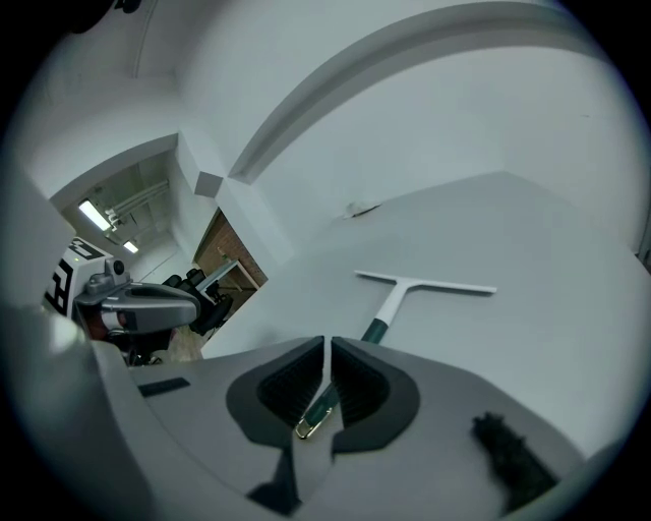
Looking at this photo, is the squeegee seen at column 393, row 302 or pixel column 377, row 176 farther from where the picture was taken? pixel column 377, row 176
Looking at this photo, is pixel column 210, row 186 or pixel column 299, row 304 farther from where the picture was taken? pixel column 210, row 186
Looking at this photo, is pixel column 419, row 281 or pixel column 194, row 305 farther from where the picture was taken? pixel column 419, row 281
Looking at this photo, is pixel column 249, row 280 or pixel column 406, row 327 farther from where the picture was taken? pixel column 249, row 280
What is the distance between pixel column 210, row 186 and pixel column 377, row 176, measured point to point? about 1.444 m
